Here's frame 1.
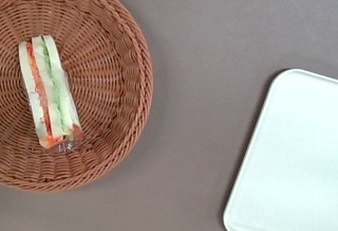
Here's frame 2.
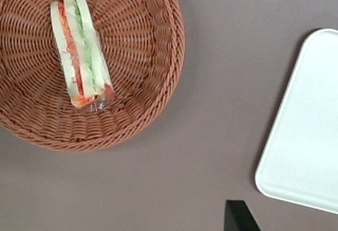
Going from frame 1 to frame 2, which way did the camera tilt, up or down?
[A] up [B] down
[B]
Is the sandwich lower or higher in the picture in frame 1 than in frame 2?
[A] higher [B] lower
[B]
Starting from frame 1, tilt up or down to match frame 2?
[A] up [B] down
[B]
